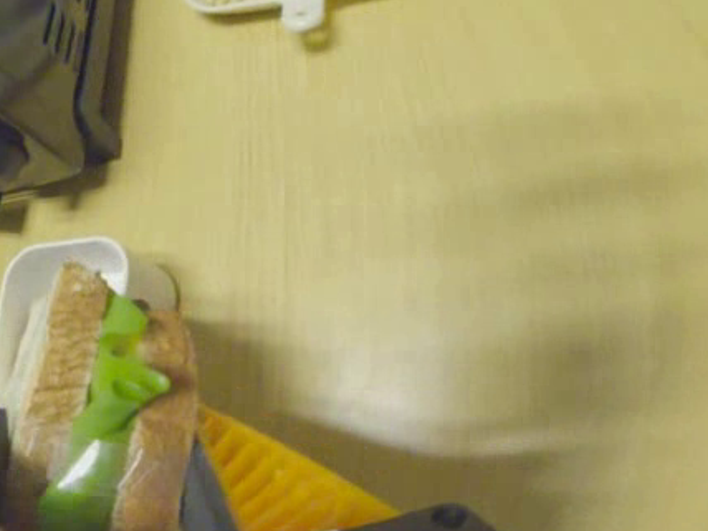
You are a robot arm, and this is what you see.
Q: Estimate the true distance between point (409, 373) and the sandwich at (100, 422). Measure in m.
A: approximately 0.128 meters
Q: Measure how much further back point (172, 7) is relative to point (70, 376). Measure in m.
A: approximately 0.188 meters
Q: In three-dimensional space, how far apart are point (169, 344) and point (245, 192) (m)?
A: approximately 0.135 meters
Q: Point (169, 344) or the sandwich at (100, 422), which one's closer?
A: the sandwich at (100, 422)
